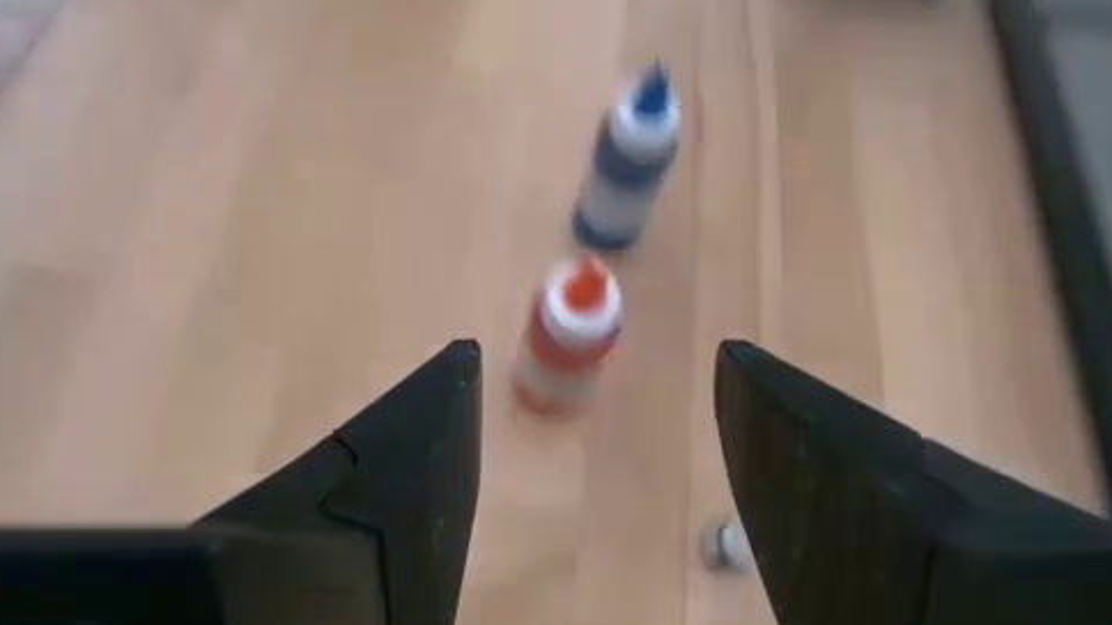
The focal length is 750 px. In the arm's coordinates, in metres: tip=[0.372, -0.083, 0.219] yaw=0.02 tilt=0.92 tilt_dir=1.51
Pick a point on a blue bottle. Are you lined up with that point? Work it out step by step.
Blue bottle: pixel (637, 145)
Going straight down, the gripper lands at: (482, 595)
Error right in the picture ≈ 0.053 m
Error up in the picture ≈ 0.158 m
Picture right, in the arm's axes = (cos(yaw), sin(yaw)) = (cos(0.02), sin(0.02)) = (1.000, 0.020)
Picture up, in the arm's axes = (-sin(yaw), cos(yaw)) = (-0.020, 1.000)
Move = error right * picture right + error up * picture up = 0.053 * (1.000, 0.020) + 0.158 * (-0.020, 1.000) = (0.050, 0.159) m
Goal = tip + move = (0.372, -0.083) + (0.050, 0.159) = (0.422, 0.076) m
Length of the move = sqrt(0.050^2 + 0.159^2) = 0.167 m
Lined up (within 0.02 m)? 0.167 >= 0.02, so no
